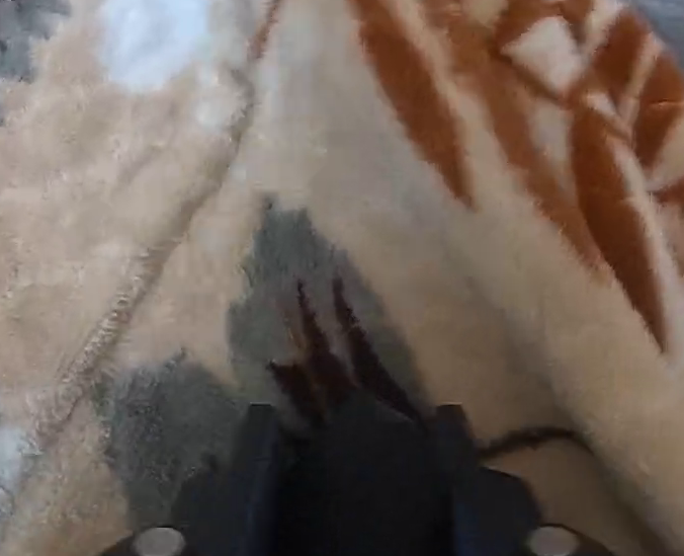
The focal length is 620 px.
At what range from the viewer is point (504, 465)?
12.3 centimetres

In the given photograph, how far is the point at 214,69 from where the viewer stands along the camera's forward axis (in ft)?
0.489

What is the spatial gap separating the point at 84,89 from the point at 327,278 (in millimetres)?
91

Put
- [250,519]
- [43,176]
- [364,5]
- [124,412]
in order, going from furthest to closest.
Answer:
[43,176] → [124,412] → [364,5] → [250,519]

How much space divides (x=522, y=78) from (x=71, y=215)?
0.111 metres

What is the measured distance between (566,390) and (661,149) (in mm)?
63

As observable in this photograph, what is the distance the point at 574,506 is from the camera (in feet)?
0.384

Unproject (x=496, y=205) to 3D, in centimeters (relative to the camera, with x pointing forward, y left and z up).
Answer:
(10.2, -2.6, 1.2)

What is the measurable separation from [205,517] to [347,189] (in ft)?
0.256

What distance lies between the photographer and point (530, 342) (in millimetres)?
107

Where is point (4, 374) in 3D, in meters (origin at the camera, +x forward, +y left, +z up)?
(0.128, 0.078, -0.023)

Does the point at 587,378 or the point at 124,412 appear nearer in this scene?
the point at 587,378

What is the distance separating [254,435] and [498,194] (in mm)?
59

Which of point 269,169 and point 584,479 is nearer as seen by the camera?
point 584,479

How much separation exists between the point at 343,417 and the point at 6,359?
3.14 inches

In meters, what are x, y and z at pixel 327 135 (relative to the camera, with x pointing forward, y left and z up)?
(0.131, 0.003, 0.031)

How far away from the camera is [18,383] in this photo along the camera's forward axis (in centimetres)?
12.7

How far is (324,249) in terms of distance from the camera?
14.1 cm

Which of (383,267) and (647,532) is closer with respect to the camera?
(647,532)

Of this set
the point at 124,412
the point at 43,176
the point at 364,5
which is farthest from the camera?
the point at 43,176

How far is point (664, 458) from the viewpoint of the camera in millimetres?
99

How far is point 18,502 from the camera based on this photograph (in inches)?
4.65

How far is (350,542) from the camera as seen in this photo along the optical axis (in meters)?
0.097
